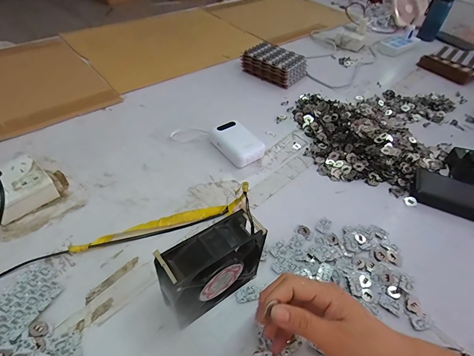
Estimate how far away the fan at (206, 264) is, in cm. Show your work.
Edge pixels: (159, 285), (267, 231)
Physical size ≈ 14.2 cm
Size in pixels = √((267 - 159)² + (285 - 231)²) = 121 px
Focal length ≈ 290 px
Distance from the camera = focal length × physical size / size in pixels = 290 × 14.2 / 121 = 34.0 cm
